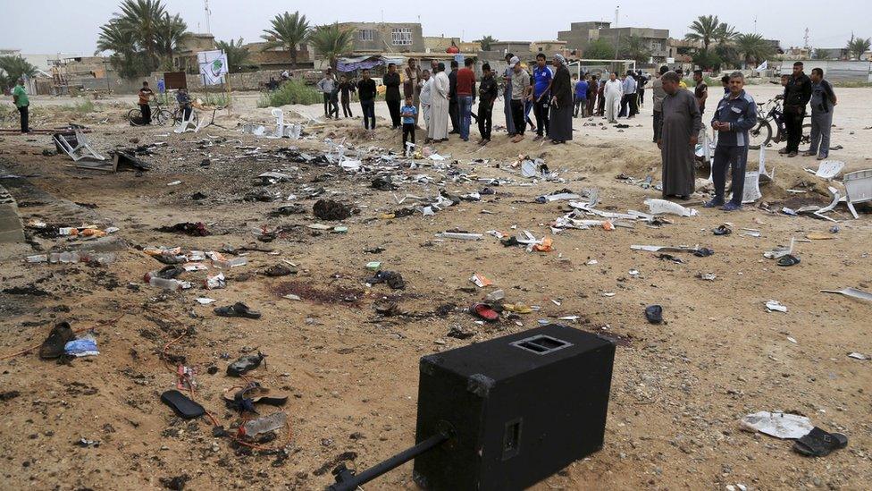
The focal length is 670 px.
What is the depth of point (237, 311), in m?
4.61
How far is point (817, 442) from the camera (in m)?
3.25
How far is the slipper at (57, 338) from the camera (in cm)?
355.7
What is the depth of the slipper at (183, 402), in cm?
331.1
